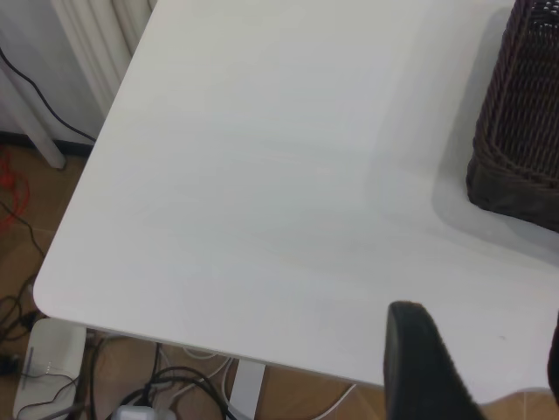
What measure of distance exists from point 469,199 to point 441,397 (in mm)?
466

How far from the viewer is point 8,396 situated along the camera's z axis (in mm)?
1338

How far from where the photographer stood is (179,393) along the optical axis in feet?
4.281

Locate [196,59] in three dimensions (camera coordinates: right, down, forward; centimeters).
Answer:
(-10.2, -18.0, 61.4)

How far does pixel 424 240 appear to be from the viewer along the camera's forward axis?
507mm

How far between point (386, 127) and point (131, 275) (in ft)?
0.978

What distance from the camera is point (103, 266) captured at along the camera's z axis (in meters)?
0.505

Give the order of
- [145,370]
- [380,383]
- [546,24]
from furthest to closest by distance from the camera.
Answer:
[145,370]
[546,24]
[380,383]

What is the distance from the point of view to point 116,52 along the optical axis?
947 millimetres

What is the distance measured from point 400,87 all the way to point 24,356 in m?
1.221

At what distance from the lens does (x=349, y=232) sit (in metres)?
0.513

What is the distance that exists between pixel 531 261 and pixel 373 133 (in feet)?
0.645

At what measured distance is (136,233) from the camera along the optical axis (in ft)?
1.705

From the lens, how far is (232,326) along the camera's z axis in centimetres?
47.6

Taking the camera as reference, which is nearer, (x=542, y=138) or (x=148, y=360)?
(x=542, y=138)

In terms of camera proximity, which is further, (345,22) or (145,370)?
(145,370)

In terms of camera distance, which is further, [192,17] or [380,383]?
[192,17]

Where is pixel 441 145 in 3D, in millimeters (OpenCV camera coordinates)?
(160, -73, 553)

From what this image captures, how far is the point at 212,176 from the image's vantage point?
545mm

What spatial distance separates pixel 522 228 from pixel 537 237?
0.015 m

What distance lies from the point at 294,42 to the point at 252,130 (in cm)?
13.0

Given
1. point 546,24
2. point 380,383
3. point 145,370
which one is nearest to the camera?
point 380,383

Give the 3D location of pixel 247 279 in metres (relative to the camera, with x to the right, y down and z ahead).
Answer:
(-0.035, 0.059, 0.495)
